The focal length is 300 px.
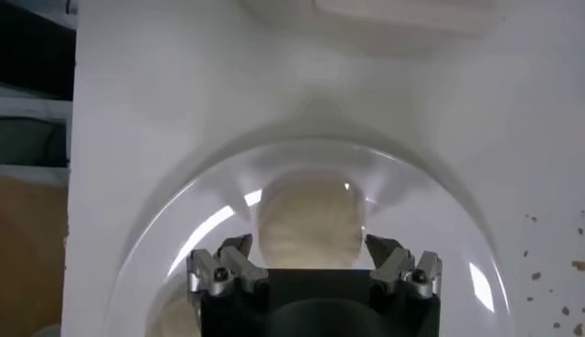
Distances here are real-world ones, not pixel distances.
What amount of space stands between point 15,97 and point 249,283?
2.889ft

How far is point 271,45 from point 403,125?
0.13 metres

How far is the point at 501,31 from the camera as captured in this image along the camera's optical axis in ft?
0.85

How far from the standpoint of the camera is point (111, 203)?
24.6cm

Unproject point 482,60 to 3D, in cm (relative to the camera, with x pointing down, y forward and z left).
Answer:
(-9.5, 25.9, -16.3)

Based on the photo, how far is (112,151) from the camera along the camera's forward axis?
247mm

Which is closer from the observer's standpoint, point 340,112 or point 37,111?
point 340,112

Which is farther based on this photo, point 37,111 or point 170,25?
point 37,111

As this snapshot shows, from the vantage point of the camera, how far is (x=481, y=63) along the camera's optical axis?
0.850 feet

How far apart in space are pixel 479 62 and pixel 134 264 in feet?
1.08

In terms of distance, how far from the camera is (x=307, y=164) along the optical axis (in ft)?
0.78

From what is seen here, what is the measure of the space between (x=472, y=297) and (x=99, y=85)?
35.8 cm

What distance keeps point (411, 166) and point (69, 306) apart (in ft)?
0.99

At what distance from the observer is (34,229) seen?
94.5 cm

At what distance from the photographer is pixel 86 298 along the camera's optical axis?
0.799 feet

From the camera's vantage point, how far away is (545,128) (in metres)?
0.26

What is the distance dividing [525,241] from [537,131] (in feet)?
0.32

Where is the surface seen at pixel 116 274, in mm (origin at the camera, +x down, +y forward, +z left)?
(86, 245, 148)

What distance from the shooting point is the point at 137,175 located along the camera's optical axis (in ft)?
0.81

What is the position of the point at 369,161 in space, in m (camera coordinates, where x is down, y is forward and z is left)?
(-0.006, 0.237, -0.058)
